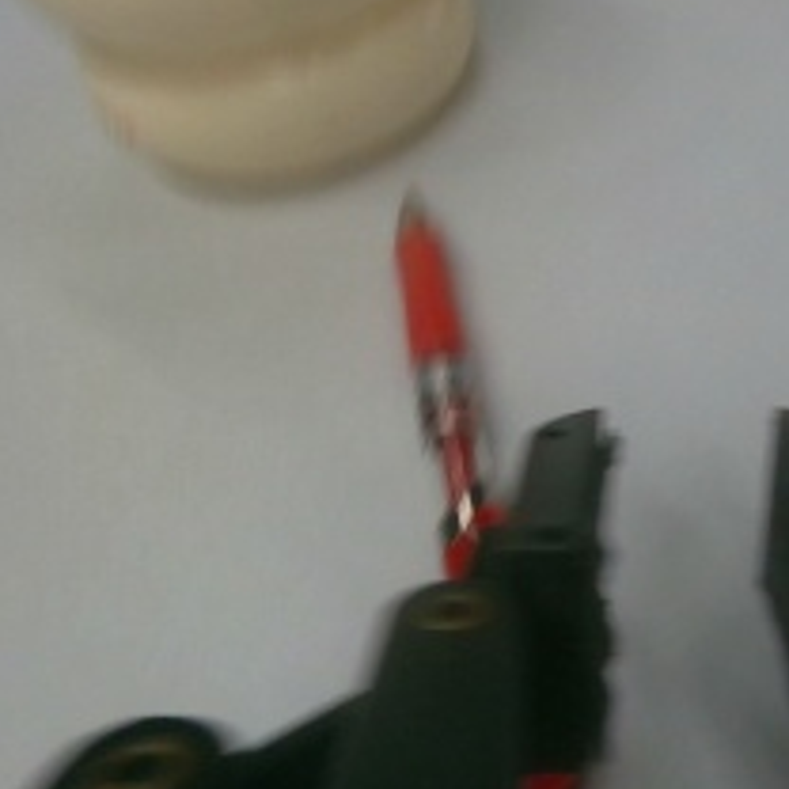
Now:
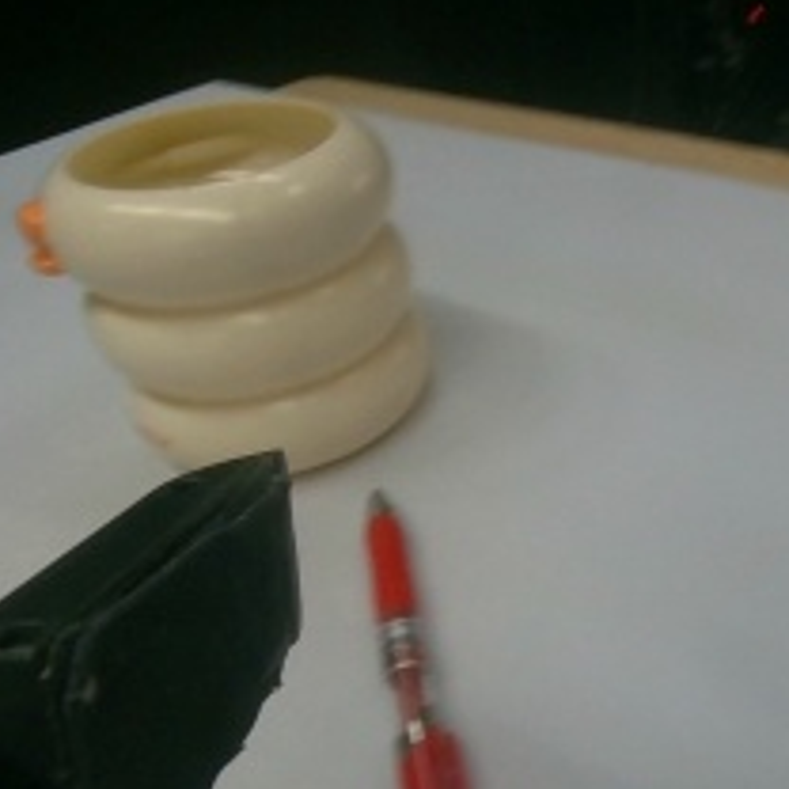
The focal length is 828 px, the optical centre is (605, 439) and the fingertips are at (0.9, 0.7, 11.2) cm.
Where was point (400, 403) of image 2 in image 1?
[437, 82]
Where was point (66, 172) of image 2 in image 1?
out of view
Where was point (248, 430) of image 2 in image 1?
[240, 117]
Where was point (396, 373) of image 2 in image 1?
[429, 41]
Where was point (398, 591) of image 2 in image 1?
[439, 325]
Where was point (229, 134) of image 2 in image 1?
out of view
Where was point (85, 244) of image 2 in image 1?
out of view
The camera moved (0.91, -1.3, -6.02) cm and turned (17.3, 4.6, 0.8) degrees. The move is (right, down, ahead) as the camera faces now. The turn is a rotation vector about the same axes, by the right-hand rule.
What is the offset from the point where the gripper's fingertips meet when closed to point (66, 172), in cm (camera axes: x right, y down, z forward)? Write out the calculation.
Same point in image 1: out of view, so can't triangulate
Estimated depth ≈ 23.3 cm
Right of the camera ≈ -15.4 cm
Down from the camera ≈ -7.6 cm
Offset = (right, down, depth) - fingertips = (-15.4, -7.6, 23.3) - (0.9, 0.7, 11.2) = (-16.3, -8.3, 12.1) cm
Between the fingers? no
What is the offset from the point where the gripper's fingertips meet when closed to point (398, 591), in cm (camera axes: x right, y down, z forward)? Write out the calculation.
Same point in image 1: (439, 325)
Lens distortion: small
Corrected for the turn = (439, 325) rotated by (-17.3, -4.6, -0.8) degrees = (367, 580)
Disparity in x = 367 - 398 = -31 px
Pixels from centre = 367 - 605 = -238 px
Depth = (focal length · move right - pixels from centre · move ahead) / disparity = (828 · 0.91 - (-238) · (-6.02)) / (-31) = (753.48 - 1432.76) / (-31) = -679.28 / (-31) = 21.9 cm
Right of the camera = (x - centre x) · depth / focal length = (398 - 605) · 21.9 / 828 = -5.5 cm
Down from the camera = (y - centre y) · depth / focal length = (591 - 439) · 21.9 / 828 = 4.0 cm
Offset = (right, down, depth) - fingertips = (-5.5, 4.0, 21.9) - (0.9, 0.7, 11.2) = (-6.4, 3.3, 10.7) cm
Between the fingers? no
